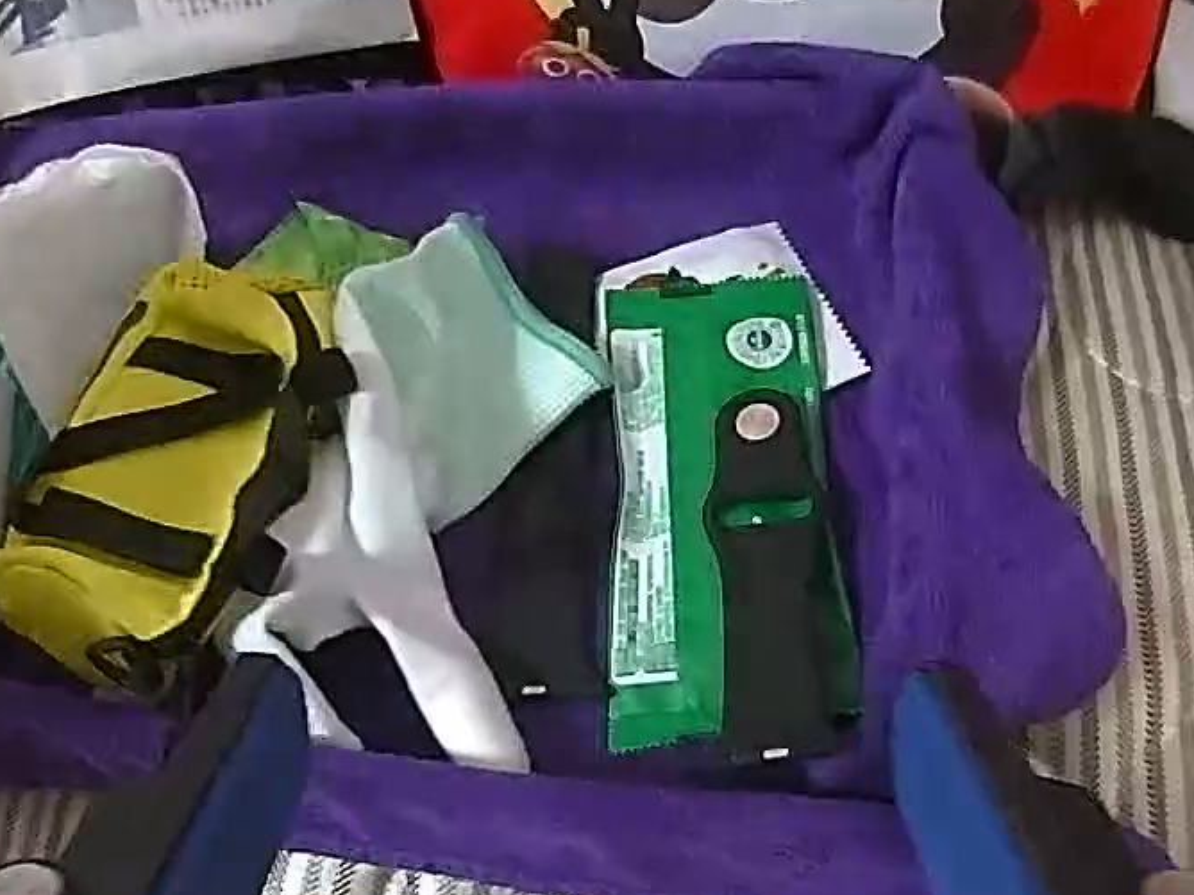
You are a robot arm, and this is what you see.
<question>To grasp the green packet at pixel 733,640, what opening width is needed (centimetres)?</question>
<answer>4.8 centimetres</answer>
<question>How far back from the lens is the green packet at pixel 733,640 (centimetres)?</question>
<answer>23.2 centimetres</answer>
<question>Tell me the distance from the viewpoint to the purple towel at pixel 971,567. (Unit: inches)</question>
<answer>8.2 inches</answer>
